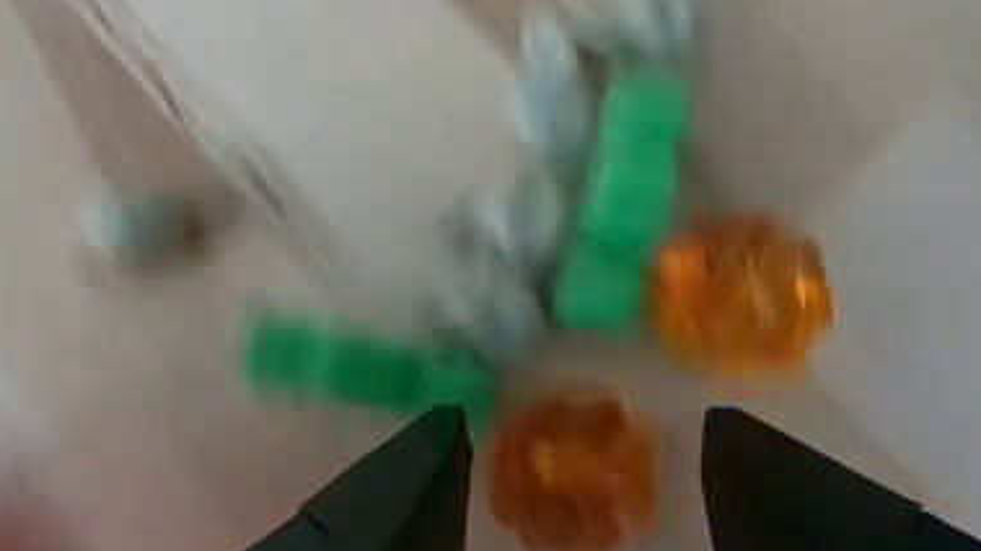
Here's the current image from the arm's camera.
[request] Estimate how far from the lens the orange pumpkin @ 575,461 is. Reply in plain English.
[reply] The camera is 4.5 inches from the orange pumpkin @ 575,461.
